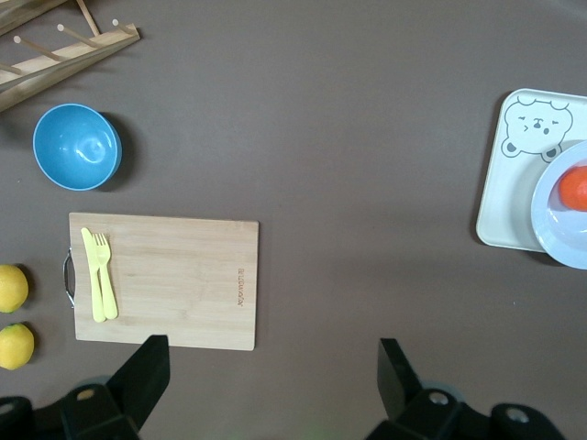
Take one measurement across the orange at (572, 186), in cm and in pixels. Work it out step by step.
Real size: about 6.7 cm
Edge pixels: (572, 168), (572, 208)
Apparent size = 208 - 168 = 40 px
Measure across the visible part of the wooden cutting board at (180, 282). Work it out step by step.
Real size: about 32.1 cm
Edge pixels: (75, 277), (255, 286)
Apparent size = sqrt((255 - 75)^2 + (286 - 277)^2) = 180 px
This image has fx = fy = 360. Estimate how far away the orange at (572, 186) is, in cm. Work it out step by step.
Depth = focal length * real size / apparent size = 360 * 6.7 / 40 = 60.3 cm
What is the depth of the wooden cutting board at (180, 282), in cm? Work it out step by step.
Depth = focal length * real size / apparent size = 360 * 32.1 / 180 = 64.2 cm
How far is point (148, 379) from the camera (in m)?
0.129
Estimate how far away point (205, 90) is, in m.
0.589
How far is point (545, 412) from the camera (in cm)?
67.7
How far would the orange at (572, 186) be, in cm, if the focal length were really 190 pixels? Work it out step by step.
Depth = focal length * real size / apparent size = 190 * 6.7 / 40 = 31.8 cm
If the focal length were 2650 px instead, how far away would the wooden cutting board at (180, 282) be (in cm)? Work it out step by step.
Depth = focal length * real size / apparent size = 2650 * 32.1 / 180 = 472.6 cm
